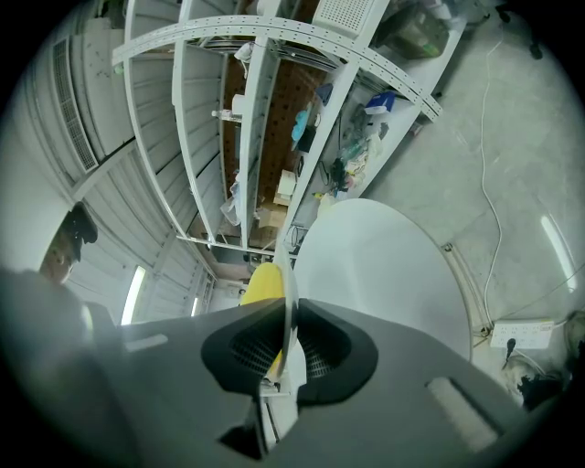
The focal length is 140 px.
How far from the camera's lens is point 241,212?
114.8 centimetres

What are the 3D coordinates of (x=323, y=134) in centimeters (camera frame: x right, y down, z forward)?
(15.5, -53.7, 66.5)

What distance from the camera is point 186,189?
1348 mm

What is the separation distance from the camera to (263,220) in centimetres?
128.4

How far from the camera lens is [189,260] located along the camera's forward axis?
3203mm

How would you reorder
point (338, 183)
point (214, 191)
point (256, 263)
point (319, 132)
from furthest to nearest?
point (256, 263), point (214, 191), point (338, 183), point (319, 132)

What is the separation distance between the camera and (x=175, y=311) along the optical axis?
252.4 centimetres

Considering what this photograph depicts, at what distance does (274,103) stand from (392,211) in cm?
136.8

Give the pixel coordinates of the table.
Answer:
(385, 273)

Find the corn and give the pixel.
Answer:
(264,281)

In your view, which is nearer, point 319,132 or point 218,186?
point 319,132

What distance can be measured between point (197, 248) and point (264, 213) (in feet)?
9.202

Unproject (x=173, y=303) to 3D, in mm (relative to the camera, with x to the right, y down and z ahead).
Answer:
(-2866, 1668, 2430)

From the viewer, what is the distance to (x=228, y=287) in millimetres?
4485

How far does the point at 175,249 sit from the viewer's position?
2.496 meters

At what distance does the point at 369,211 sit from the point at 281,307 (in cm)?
14.8

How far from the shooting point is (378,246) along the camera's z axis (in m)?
0.142

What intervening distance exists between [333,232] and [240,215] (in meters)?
1.074

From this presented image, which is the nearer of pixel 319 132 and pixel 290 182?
pixel 319 132
